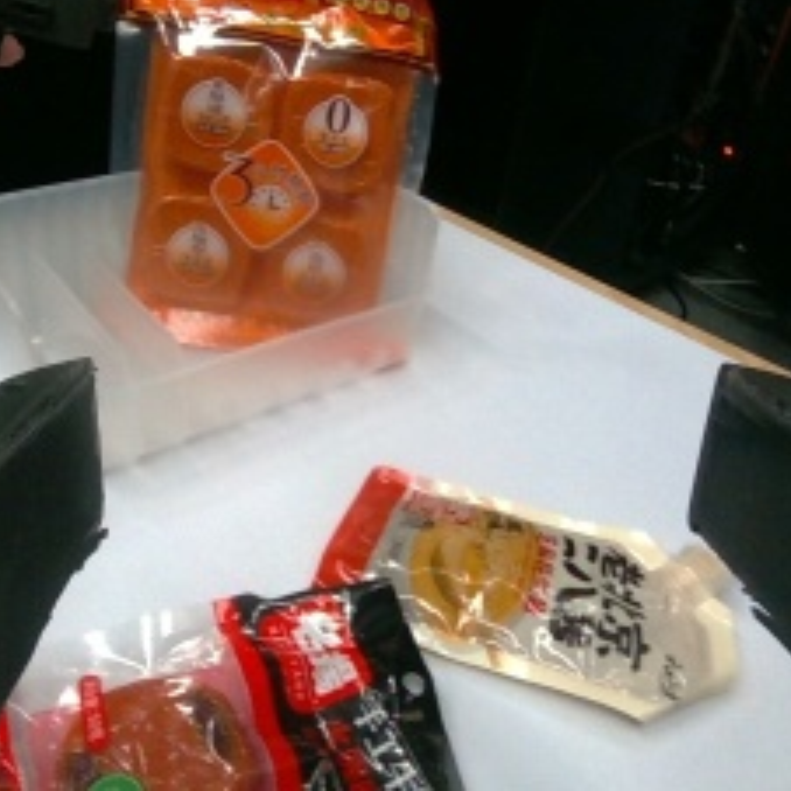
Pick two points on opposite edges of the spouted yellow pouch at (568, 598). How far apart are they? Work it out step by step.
Actual size ≈ 16.1 cm
Endpoints: (340, 524), (736, 654)
Size in the image = √((736 - 340)² + (654 - 524)²) = 417 px
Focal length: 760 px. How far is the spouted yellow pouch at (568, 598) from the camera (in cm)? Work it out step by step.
Distance = focal length · actual size / size in the image = 760 · 16.1 / 417 = 29.3 cm
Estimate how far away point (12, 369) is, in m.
0.384
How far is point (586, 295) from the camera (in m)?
0.546
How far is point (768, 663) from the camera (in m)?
0.295
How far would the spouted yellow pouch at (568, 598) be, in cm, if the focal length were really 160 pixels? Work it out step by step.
Distance = focal length · actual size / size in the image = 160 · 16.1 / 417 = 6.2 cm
